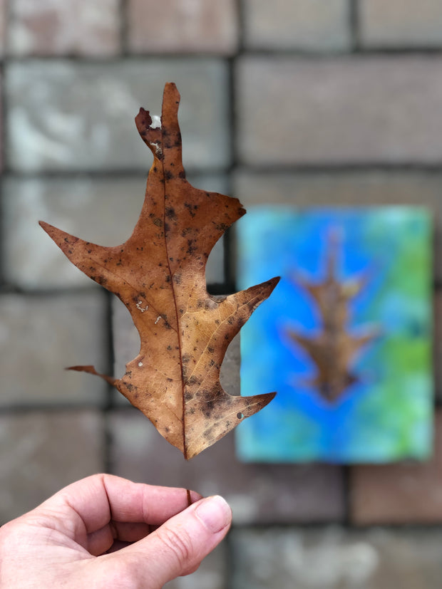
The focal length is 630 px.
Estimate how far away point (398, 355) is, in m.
0.610
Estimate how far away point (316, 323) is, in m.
0.601
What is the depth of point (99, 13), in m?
0.631
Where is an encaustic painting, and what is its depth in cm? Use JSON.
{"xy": [339, 335], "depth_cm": 60.2}
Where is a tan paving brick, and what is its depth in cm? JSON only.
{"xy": [108, 111], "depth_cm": 63.0}
